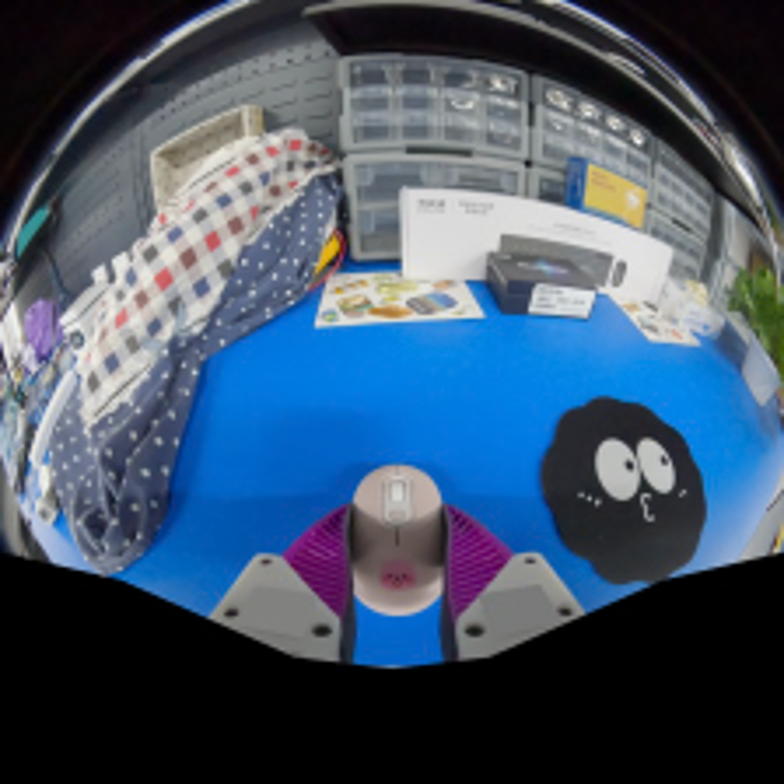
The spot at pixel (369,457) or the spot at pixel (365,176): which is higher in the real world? the spot at pixel (365,176)
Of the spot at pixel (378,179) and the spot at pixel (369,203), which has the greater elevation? the spot at pixel (378,179)
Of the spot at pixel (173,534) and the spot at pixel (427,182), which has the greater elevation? the spot at pixel (427,182)
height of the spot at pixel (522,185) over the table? 6.3 inches
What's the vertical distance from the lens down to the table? 8.1 inches
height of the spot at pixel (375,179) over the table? 6.1 inches
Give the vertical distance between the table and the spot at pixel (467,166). 7.1 inches
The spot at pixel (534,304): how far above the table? 0.7 inches
